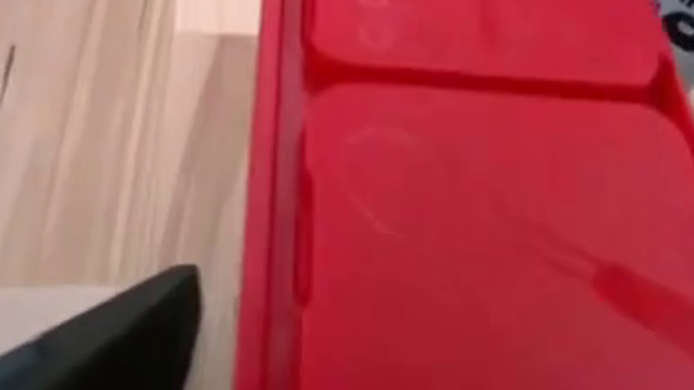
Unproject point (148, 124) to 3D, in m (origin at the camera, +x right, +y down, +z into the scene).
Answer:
(-0.049, -0.017, 0.144)

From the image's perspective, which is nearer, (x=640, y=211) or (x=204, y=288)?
(x=640, y=211)

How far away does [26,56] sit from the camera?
14.8cm

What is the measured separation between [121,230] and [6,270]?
0.080 feet

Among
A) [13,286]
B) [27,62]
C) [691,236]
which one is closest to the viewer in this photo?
[691,236]

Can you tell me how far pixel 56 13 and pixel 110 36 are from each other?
17mm

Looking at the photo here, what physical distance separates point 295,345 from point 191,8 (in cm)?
13.7

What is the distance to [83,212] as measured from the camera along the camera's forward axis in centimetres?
13.1

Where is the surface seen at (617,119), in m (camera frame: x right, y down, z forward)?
(0.028, -0.008, 0.060)

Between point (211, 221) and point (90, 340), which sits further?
point (211, 221)

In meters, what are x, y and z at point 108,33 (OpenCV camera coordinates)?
(-0.063, -0.043, 0.155)

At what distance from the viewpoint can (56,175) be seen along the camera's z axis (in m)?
0.14

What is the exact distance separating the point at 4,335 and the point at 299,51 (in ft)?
0.31

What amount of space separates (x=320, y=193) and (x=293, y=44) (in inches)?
0.78

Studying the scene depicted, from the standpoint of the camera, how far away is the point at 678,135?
60 mm

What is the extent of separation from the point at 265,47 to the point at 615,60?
3.8 centimetres

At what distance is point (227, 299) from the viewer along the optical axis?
0.13m

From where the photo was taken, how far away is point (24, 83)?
0.14 meters

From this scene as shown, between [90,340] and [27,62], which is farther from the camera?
[27,62]

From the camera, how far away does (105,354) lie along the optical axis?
7.0 cm

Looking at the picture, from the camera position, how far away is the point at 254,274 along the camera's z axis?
54mm

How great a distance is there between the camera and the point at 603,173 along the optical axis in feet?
0.19

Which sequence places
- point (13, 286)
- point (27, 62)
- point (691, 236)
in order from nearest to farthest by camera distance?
point (691, 236) → point (13, 286) → point (27, 62)
